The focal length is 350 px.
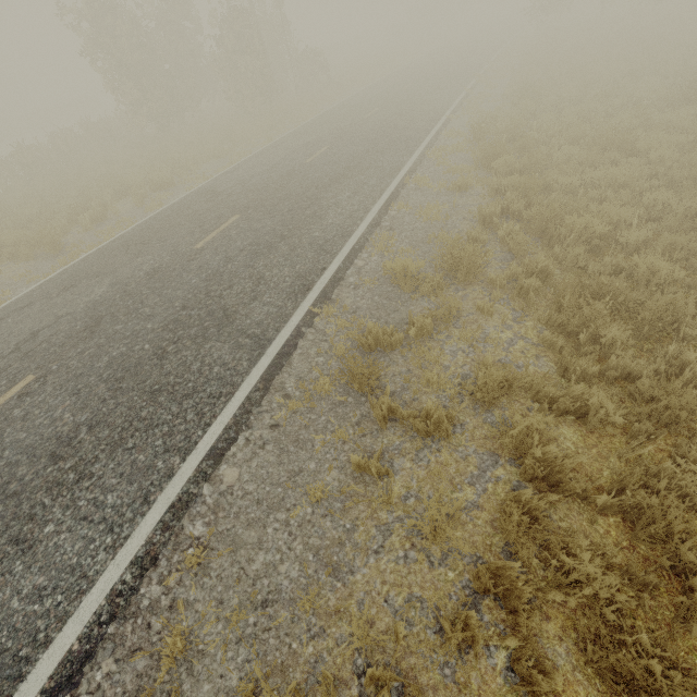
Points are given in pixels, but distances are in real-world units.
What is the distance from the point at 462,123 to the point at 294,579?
15597 mm

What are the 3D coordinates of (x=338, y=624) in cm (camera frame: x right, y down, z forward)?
(-9, 229, 289)

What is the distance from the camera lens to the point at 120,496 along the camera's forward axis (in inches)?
152

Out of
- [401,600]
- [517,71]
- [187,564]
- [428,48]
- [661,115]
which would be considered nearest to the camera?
[401,600]

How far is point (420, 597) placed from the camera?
2.94 meters

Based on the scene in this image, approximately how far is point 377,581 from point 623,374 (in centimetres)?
380

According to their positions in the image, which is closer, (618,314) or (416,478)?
(416,478)

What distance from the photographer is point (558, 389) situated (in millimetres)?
4348

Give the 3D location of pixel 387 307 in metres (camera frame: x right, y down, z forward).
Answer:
(0.65, -0.69, 5.86)

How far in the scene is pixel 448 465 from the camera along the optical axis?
145 inches

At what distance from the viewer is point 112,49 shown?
58.8 feet

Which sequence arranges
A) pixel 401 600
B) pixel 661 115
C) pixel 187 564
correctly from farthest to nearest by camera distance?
pixel 661 115 → pixel 187 564 → pixel 401 600

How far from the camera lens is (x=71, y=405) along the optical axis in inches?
195

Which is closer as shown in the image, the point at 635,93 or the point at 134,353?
the point at 134,353

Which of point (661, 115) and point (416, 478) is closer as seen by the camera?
point (416, 478)

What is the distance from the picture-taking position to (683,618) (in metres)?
2.74

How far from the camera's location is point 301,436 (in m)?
4.29

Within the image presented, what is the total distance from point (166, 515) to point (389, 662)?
8.33 ft

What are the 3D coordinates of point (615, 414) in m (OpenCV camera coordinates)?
(2.88, 0.71, 3.76)

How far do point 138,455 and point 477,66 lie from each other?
27.4m

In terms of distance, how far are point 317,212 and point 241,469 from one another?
6675 mm

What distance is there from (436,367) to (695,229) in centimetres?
536

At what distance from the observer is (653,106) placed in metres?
10.7
